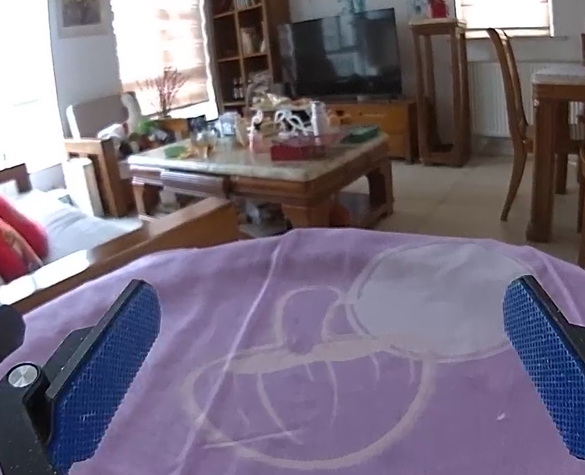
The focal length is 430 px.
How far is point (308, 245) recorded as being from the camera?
0.43 metres

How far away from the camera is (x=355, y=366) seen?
0.27 m

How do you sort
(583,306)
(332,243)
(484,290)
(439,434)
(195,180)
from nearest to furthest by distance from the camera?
1. (439,434)
2. (583,306)
3. (484,290)
4. (332,243)
5. (195,180)

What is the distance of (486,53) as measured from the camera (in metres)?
2.99

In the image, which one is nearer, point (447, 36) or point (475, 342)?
point (475, 342)

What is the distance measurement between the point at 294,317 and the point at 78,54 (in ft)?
12.38

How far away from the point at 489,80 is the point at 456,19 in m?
0.58

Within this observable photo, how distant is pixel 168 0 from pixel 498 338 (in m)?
4.52

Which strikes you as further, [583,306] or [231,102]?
[231,102]

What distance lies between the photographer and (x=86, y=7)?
123.05 inches

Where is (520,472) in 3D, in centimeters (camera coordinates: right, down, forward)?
(10.5, 11.9, 16.4)

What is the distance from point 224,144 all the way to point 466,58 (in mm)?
2021

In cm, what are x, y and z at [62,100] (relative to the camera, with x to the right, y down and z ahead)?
(-198.6, -108.1, 314.8)

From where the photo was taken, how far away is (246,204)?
7.414 ft

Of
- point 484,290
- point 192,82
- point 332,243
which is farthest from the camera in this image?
point 192,82

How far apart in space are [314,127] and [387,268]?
73.84 inches

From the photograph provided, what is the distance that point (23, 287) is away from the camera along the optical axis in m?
0.79

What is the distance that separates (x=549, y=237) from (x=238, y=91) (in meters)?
3.57

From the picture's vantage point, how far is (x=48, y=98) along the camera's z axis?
9.993ft

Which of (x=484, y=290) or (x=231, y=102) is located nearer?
(x=484, y=290)

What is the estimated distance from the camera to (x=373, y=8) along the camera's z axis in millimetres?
3484

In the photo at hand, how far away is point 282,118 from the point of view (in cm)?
243.8

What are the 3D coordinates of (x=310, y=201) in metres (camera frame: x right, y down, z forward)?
(0.074, -0.151, 1.799)
